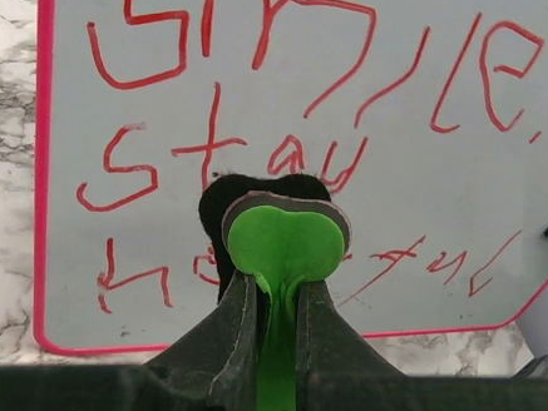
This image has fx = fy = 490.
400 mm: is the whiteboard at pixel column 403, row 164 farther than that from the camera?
no
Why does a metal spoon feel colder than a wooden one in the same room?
Metal conducts heat away from your hand faster than wood does.
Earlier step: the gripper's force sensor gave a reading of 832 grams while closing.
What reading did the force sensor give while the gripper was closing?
832 grams
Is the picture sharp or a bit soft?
A bit soft
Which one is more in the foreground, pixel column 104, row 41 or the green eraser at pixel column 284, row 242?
the green eraser at pixel column 284, row 242
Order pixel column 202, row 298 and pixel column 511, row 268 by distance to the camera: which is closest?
pixel column 202, row 298
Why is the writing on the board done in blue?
The writing on the board is actually red, not blue.
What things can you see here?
A whiteboard with red handwriting, a green and black object held by a dark gripper, and a marbled surface underneath.
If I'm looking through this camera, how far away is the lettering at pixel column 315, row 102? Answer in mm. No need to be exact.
248 mm
